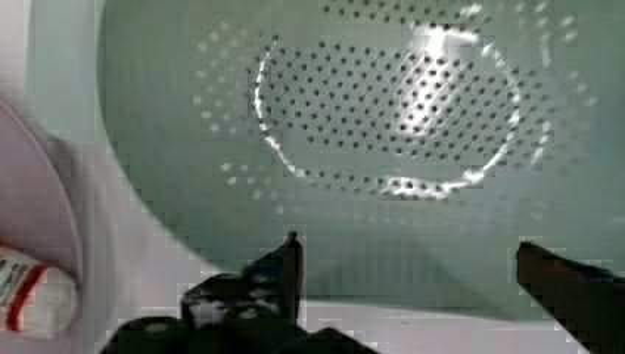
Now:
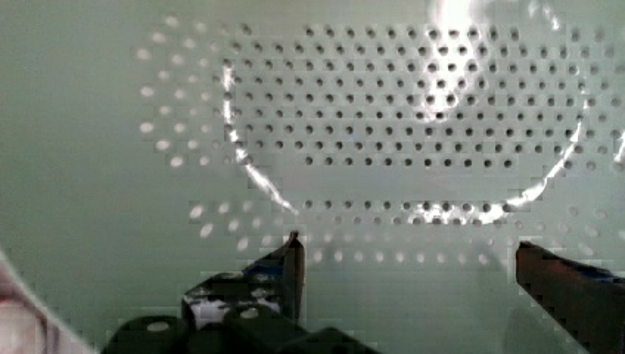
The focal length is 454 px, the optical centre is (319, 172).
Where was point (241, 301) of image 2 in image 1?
on the gripper
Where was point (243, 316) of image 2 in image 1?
on the gripper
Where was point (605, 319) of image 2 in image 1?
on the gripper
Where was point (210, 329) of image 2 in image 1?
on the gripper
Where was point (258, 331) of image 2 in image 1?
on the gripper
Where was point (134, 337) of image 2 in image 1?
on the gripper
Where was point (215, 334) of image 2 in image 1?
on the gripper
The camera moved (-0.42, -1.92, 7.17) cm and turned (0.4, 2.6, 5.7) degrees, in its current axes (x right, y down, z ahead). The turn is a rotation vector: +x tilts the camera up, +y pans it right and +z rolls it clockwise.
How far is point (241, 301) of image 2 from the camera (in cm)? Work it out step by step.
Same point in image 1: it moves with the camera, so can't triangulate
Estimated depth ≈ 10.7 cm
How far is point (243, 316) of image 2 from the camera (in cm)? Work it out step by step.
Same point in image 1: it moves with the camera, so can't triangulate
Estimated depth ≈ 10.1 cm
